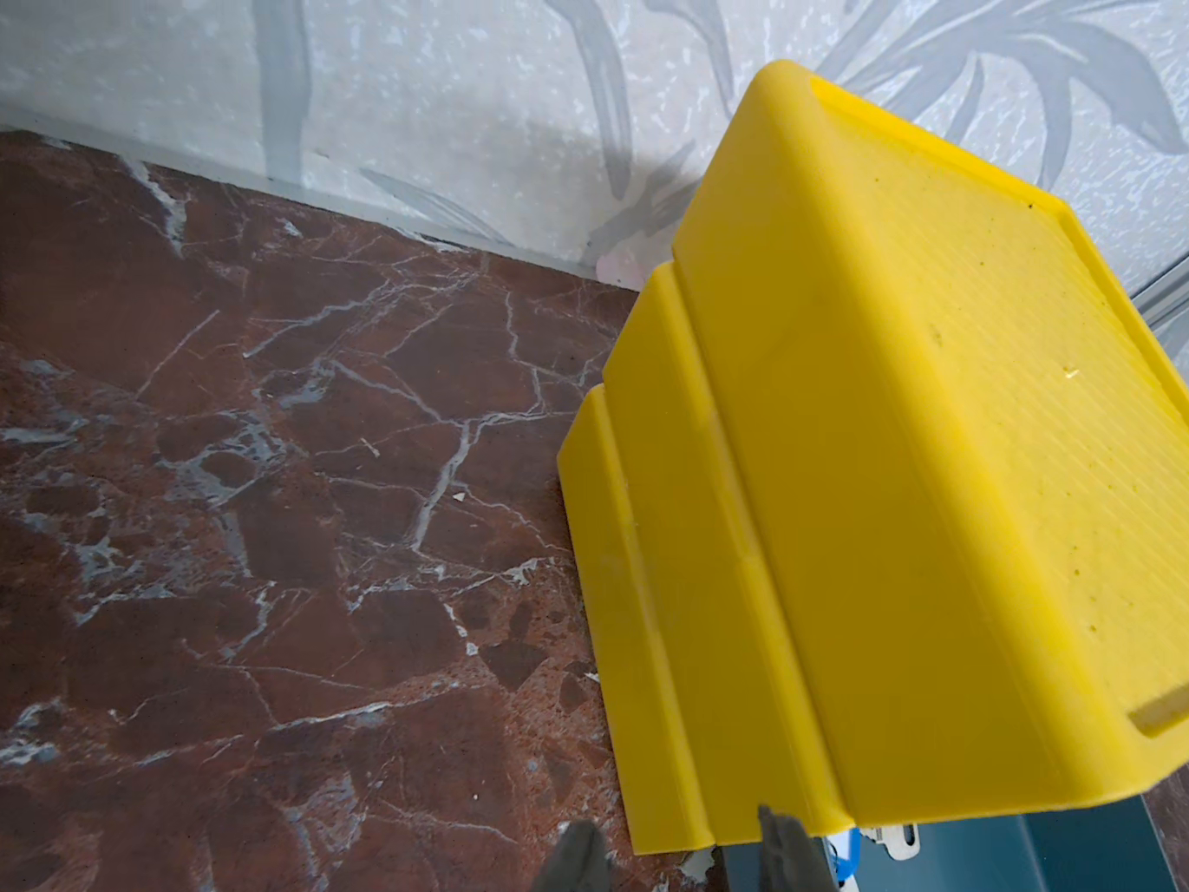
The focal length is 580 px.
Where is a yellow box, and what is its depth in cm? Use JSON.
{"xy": [950, 587], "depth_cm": 12.9}
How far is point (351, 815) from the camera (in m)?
0.233
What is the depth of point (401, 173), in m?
0.383
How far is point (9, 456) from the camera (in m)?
0.232
